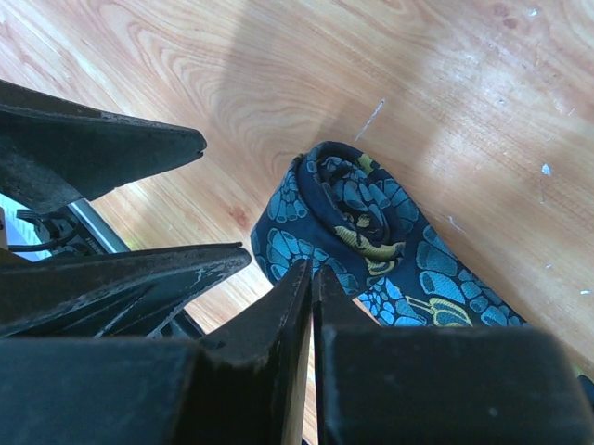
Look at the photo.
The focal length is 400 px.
In this picture, how far from the camera is the point at (x=212, y=104)?
22.4 cm
Order the point at (x=547, y=180) and the point at (x=350, y=116) by distance to the camera: which is closest?
the point at (x=547, y=180)
I'd like the distance from the camera to the point at (x=134, y=197).
30.9 cm
Depth to the point at (x=217, y=312), please.
29.0 cm
The point at (x=13, y=32) — depth?
33.9 cm
